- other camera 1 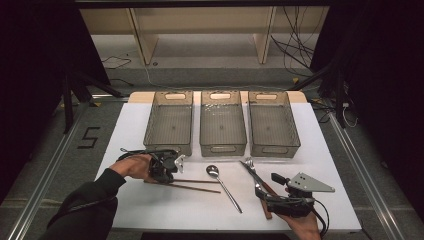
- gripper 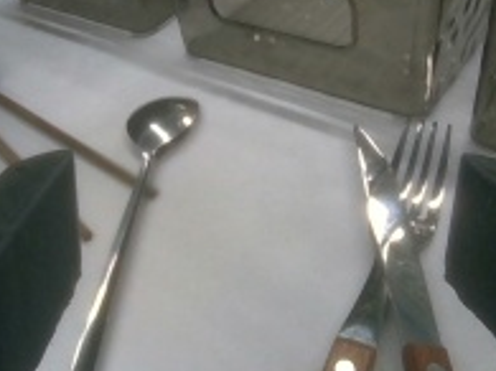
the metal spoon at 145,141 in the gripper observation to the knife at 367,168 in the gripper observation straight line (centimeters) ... 11
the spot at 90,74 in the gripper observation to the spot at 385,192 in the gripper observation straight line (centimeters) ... 19
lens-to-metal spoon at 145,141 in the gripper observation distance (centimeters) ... 28
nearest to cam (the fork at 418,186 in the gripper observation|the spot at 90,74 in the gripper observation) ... fork at 418,186 in the gripper observation
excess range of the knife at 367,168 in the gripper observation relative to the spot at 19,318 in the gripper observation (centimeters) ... 17
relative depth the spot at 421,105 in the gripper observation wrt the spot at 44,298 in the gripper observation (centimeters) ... 17
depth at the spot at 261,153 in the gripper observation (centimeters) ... 26
